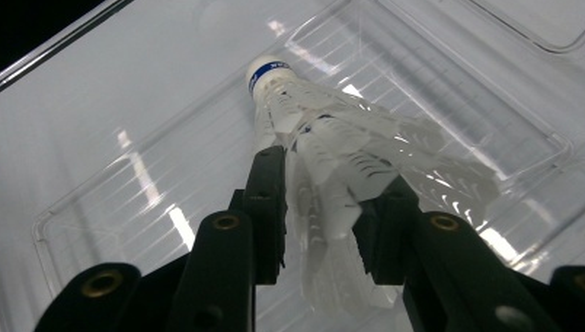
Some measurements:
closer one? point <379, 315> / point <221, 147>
point <379, 315>
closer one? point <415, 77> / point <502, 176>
point <502, 176>
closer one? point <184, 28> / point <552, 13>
point <552, 13>
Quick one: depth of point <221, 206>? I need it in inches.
6.7 in
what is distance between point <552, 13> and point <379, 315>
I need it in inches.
7.3 in
